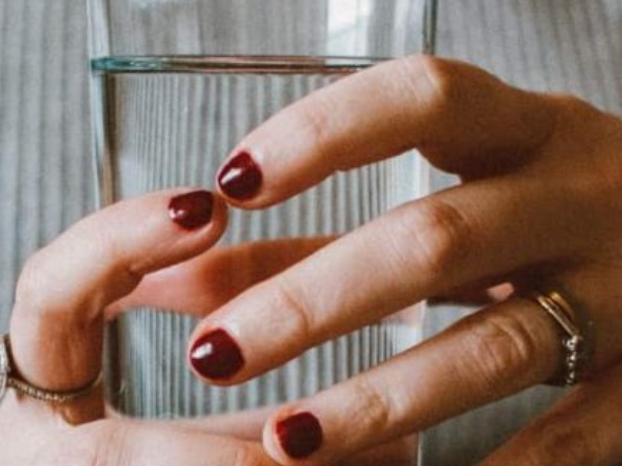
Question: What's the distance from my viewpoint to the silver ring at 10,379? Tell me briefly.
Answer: I'd estimate 401mm.

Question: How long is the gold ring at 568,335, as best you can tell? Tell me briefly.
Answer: I'd say 19mm.

